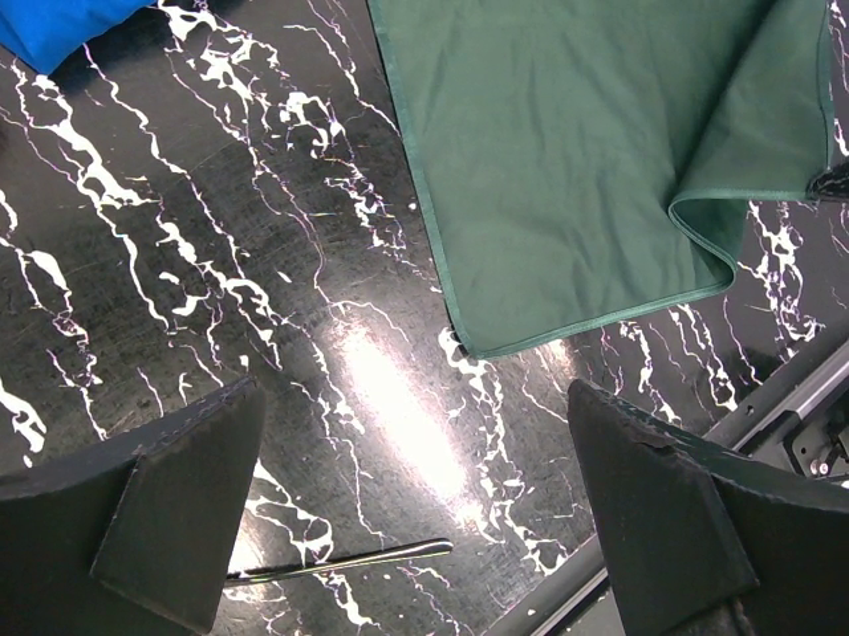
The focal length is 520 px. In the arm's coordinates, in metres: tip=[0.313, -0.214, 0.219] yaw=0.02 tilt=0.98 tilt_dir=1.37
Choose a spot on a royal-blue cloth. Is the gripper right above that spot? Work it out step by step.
Royal-blue cloth: at (43, 32)
Spot straight below the gripper: (327, 373)
Gap right in the image ≈ -0.160 m
Gap up in the image ≈ 0.182 m
Image right, in the arm's axes = (cos(yaw), sin(yaw)) = (cos(0.02), sin(0.02)) = (1.000, 0.020)
Image up, in the arm's axes = (-sin(yaw), cos(yaw)) = (-0.020, 1.000)
Move = gap right * image right + gap up * image up = -0.160 * (1.000, 0.020) + 0.182 * (-0.020, 1.000) = (-0.164, 0.179) m
Goal = tip + move = (0.313, -0.214) + (-0.164, 0.179) = (0.149, -0.035) m
Length of the move = sqrt((-0.164)^2 + 0.179^2) = 0.243 m
Lined up (within 0.02 m)? 0.243 >= 0.02, so no
